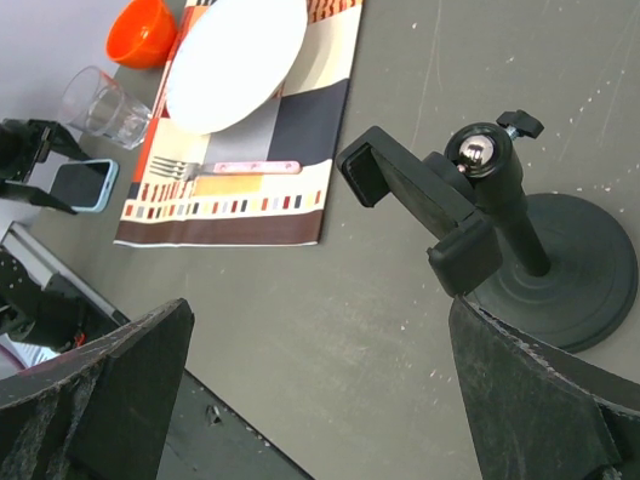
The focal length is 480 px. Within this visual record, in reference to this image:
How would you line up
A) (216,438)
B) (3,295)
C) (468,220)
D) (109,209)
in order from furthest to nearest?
(109,209) → (3,295) → (216,438) → (468,220)

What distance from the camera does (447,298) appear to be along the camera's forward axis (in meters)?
0.354

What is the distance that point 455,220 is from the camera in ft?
0.532

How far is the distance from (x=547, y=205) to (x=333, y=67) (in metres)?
0.275

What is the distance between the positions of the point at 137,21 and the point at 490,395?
0.749m

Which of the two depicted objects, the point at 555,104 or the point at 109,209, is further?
the point at 109,209

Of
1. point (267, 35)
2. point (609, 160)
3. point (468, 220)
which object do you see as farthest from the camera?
point (267, 35)

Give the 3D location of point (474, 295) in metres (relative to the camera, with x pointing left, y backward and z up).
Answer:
(-0.109, -0.330, -0.039)

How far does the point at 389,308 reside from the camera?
37.7cm

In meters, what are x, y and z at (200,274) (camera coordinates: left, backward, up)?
(0.127, -0.508, -0.037)

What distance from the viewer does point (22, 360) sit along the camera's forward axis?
635mm

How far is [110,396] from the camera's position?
94 millimetres

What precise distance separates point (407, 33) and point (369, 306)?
272 mm

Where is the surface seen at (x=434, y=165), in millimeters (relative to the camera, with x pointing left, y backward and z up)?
(-44, -181, 28)

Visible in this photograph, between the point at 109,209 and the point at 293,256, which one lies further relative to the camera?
the point at 109,209

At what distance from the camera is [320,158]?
46.6 centimetres

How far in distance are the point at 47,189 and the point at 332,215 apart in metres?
0.587

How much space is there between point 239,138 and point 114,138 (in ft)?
0.674

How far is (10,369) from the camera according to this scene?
2.116 feet

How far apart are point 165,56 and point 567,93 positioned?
0.534 metres

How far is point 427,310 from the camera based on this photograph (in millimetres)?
360

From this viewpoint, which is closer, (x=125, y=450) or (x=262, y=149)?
(x=125, y=450)

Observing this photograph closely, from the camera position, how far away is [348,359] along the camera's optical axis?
15.04 inches
